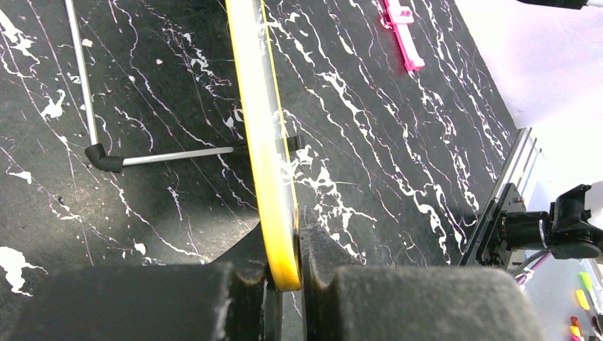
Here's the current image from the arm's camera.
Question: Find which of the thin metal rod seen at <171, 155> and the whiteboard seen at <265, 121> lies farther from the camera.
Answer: thin metal rod

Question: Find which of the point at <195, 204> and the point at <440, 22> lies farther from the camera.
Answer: point at <440, 22>

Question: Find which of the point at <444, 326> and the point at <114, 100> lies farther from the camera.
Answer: point at <114, 100>

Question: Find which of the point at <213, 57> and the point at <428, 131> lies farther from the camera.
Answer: point at <428, 131>

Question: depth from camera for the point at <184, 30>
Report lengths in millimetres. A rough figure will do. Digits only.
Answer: 261

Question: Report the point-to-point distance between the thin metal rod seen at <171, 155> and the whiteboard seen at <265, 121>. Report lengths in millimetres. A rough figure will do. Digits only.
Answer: 189

